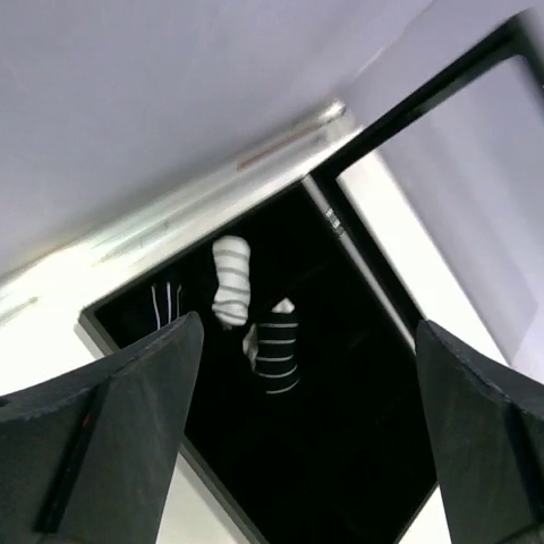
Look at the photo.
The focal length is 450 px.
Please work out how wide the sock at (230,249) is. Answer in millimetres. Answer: around 28mm
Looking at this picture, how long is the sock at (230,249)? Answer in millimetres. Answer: around 86mm
